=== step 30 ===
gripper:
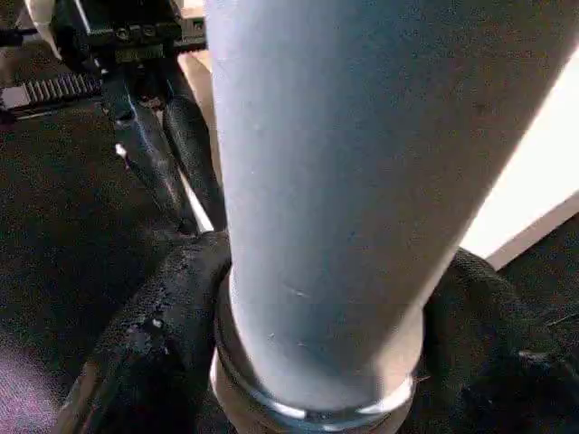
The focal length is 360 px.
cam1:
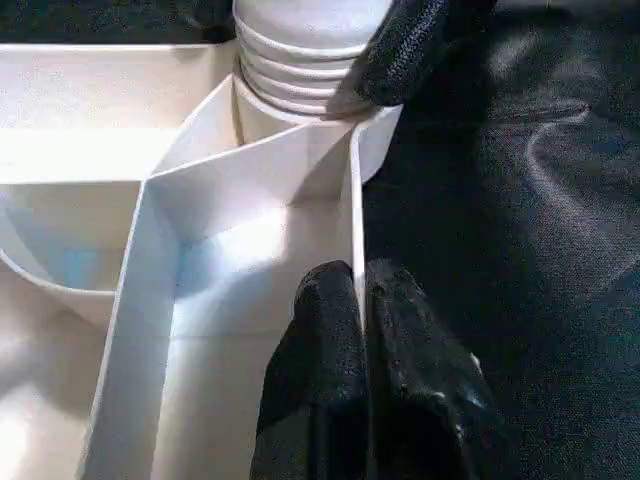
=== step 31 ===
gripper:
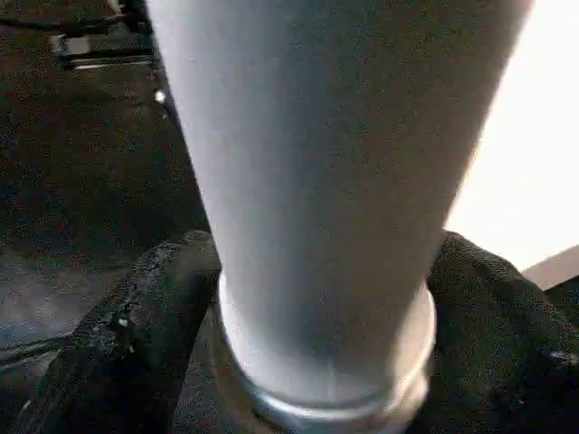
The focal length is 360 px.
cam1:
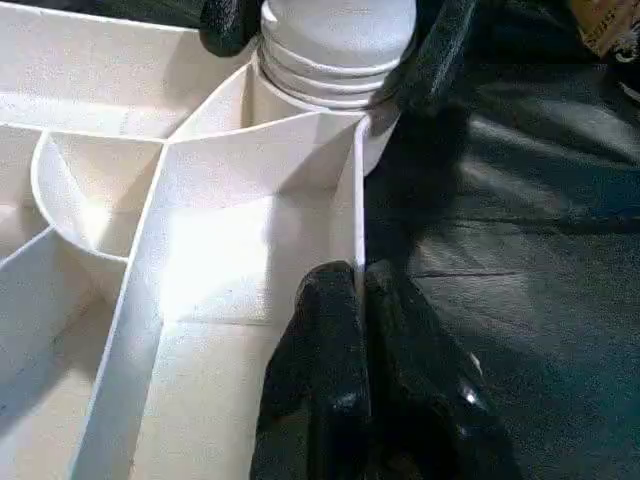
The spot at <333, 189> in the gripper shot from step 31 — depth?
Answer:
4.5 centimeters
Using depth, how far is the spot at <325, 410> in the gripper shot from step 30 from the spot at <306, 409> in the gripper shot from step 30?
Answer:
0.4 centimeters
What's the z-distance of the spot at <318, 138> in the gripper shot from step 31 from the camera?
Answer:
4.0 centimeters
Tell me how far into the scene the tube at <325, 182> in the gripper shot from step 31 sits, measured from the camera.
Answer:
4.4 centimeters
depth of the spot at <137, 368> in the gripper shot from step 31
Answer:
6.2 centimeters
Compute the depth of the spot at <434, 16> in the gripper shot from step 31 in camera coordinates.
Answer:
3.4 centimeters
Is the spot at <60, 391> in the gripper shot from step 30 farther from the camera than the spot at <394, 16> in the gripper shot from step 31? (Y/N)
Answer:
Y
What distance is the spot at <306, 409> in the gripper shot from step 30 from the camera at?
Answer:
8.0 centimeters
